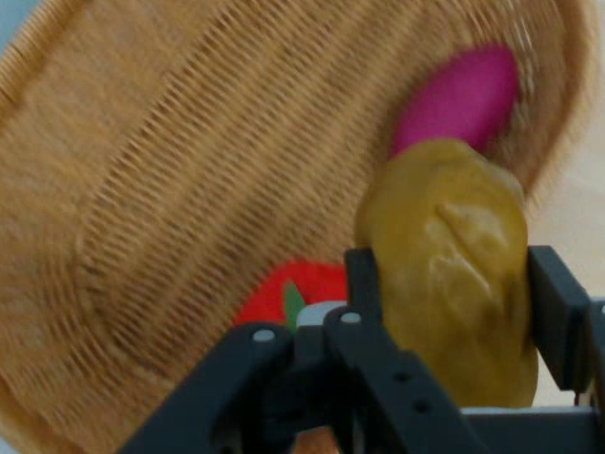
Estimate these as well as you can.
Q1. What is the distance between the camera and the potato at (455, 267)?
A1. Around 6.9 inches

Q2. Tell me the distance between the camera and point (487, 87).
A2. Around 15.2 inches

Q3. Which of point (93, 152) and point (538, 124) is at the front, depth-wise?
A3. Point (538, 124)

Q4. Point (570, 57) — depth?
A4. Around 14.5 inches

Q5. Find how much deeper point (243, 72) is than point (352, 342) in this image.
A5. Around 12.4 inches

Q6. How far into the scene is point (341, 87), counting from the camera?
A6. Around 17.3 inches

Q7. How long would a straight line from point (352, 342) to the potato at (455, 267) be?
A7. Around 2.0 inches

